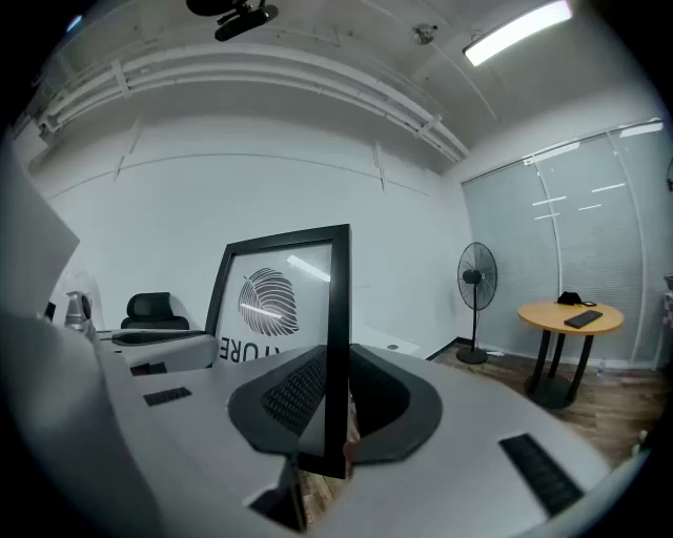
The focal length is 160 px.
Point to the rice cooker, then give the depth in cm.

I'd need a view that shows the rice cooker, and this one doesn't.

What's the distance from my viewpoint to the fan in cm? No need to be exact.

about 156 cm

